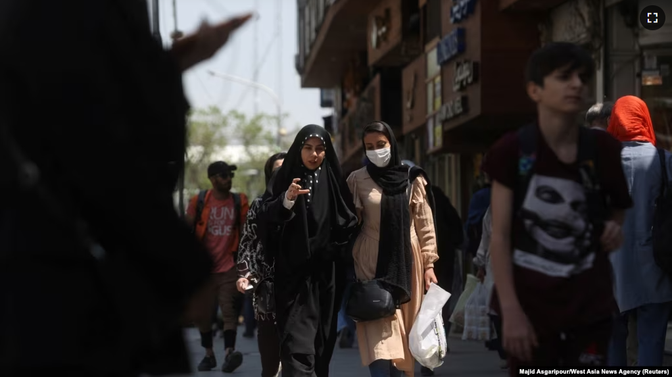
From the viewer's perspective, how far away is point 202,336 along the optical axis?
40.3 ft

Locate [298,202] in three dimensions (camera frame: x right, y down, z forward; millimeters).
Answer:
(-250, 96, 8570)

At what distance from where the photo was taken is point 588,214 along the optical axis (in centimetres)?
438

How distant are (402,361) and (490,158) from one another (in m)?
4.11

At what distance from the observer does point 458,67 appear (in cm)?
1878

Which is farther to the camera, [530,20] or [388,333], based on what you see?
[530,20]

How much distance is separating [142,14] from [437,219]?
9.94 meters

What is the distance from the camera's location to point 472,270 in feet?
67.0

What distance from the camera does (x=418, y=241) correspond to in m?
8.66

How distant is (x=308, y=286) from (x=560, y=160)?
14.0ft

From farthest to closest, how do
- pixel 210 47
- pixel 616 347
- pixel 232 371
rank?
pixel 232 371
pixel 616 347
pixel 210 47

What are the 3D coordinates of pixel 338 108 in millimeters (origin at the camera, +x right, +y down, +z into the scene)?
(88, -3030, 49406)

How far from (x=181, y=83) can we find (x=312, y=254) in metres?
5.54

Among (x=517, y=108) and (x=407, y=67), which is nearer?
(x=517, y=108)

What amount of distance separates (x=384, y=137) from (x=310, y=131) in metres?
0.50

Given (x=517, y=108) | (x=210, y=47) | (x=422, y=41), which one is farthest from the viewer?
(x=422, y=41)

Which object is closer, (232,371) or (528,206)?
(528,206)

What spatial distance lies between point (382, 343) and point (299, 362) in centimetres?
54

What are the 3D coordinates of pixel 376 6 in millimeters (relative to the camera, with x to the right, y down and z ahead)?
(906, -4082, 29078)

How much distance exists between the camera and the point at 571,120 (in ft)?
14.7

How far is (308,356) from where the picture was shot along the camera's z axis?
831 cm

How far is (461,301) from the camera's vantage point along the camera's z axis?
12.0 m

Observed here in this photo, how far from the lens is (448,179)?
25.7 m
